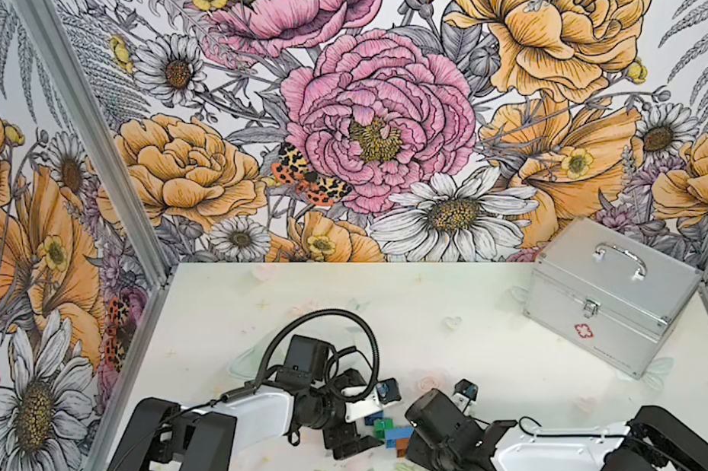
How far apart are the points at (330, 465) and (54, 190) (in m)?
0.62
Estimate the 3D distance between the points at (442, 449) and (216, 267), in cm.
71.7
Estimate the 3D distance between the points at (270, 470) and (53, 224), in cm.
51.9
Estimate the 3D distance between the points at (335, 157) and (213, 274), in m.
0.40
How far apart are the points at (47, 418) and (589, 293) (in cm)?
90.4
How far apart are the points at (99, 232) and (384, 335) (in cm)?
55.1
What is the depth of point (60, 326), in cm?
92.8
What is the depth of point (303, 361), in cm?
80.6
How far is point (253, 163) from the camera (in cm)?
107.8
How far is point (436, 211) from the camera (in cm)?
116.7
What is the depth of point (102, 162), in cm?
103.7
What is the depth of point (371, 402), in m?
0.85
